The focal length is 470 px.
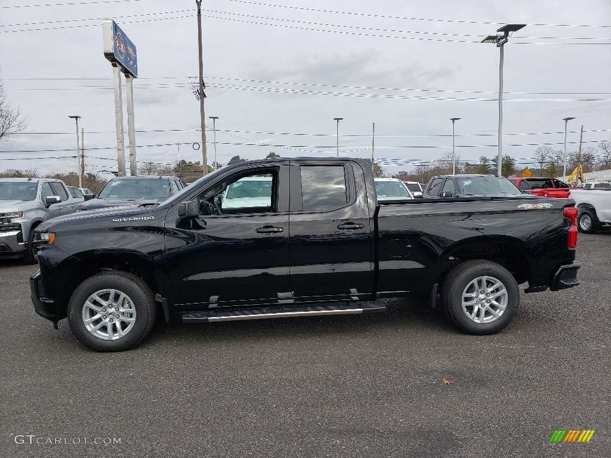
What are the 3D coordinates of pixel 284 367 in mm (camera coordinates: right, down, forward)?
(-189, 1272, 4352)

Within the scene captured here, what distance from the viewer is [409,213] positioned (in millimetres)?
5000

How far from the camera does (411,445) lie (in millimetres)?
3043

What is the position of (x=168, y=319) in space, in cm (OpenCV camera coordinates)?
(-140, 92, 485)

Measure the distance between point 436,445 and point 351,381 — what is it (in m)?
1.08

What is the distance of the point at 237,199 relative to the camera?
5418 mm

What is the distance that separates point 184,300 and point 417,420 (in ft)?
8.35

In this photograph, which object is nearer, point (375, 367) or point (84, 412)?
point (84, 412)

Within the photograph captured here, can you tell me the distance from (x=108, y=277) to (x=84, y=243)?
15.9 inches

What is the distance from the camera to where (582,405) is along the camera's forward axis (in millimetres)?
3541

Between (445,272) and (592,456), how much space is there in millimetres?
2624

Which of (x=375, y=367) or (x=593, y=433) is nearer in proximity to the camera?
(x=593, y=433)

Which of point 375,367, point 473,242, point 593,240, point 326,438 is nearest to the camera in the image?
point 326,438

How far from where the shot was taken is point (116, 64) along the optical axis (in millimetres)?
19547

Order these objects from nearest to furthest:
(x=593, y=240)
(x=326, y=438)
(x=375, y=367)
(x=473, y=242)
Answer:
(x=326, y=438) → (x=375, y=367) → (x=473, y=242) → (x=593, y=240)

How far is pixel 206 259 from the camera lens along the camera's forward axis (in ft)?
15.5

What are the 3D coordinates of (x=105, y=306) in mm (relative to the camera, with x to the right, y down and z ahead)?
(-1989, 774, 4715)

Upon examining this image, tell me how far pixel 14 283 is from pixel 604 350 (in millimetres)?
8793

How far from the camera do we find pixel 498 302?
17.0ft

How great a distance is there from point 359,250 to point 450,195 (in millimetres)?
8177

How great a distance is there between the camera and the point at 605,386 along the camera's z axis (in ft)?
12.7

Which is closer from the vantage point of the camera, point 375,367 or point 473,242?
point 375,367

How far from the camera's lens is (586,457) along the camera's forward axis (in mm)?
2887
